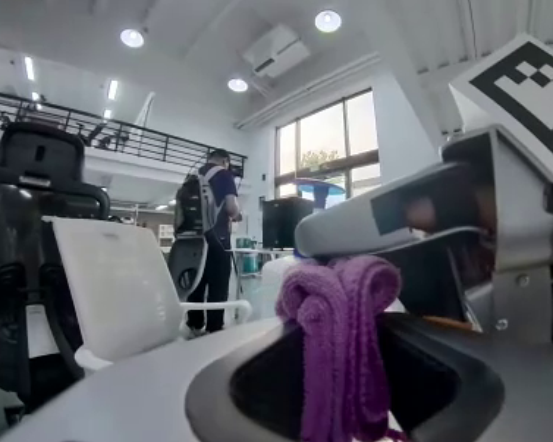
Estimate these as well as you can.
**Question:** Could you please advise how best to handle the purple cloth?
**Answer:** Pinch its folds gently and lift.

**Question:** For this image, determine the depth of the spot at pixel (228, 66). (Unit: m) Return JSON.
**Answer:** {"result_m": 5.22}

**Question:** For this image, is the bunched purple cloth at pixel (341, 338) less than 0.038 m away from the camera? Return JSON.
**Answer:** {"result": false}

**Question:** I want to know how far the bunched purple cloth at pixel (341, 338) is from the spot at pixel (358, 290). (Unit: m) Return JSON.
**Answer:** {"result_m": 0.02}

**Question:** Distance from the spot at pixel (258, 127) to the spot at pixel (517, 207), in m? Return JSON.
**Answer:** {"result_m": 7.31}

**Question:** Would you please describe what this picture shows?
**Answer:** A purple cloth hangs in front of a robot gripper in a bright, high-ceilinged room with office chairs, a large window and a person wearing a backpack.

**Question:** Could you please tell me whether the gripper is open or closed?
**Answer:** The gripper appears to be closed, with its dark fingertips hidden behind the item it is pinching.

